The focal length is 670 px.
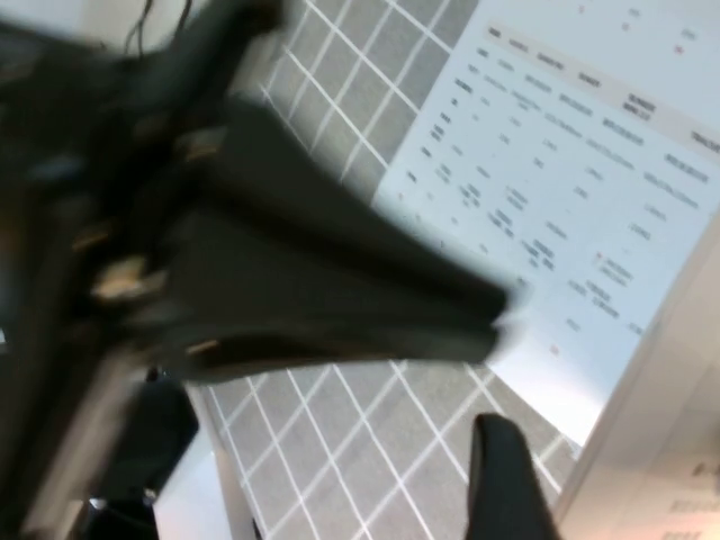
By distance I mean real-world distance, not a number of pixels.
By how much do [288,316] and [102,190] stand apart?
0.144 ft

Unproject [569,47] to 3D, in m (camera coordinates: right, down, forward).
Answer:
(0.106, -0.118, 0.335)

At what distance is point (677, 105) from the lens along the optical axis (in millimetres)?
273

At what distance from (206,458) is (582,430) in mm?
331

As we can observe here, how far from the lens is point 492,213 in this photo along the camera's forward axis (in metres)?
0.358

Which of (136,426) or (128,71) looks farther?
(136,426)

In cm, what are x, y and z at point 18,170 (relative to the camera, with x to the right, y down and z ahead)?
(-6.3, -2.2, 12.9)

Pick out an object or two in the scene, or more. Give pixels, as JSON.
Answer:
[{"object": "page", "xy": [665, 384]}]

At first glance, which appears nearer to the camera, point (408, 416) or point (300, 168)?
point (300, 168)

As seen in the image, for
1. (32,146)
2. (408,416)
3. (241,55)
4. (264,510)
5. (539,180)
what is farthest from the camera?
(264,510)

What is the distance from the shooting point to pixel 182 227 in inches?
5.44

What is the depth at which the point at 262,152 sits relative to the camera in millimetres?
145

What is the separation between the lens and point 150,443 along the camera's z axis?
21.80 inches

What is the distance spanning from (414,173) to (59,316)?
0.321 meters

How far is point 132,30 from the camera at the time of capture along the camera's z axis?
0.860 m

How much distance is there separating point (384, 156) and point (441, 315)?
0.324 meters

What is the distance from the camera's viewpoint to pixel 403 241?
14.8 cm

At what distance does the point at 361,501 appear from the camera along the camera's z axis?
41.4 centimetres
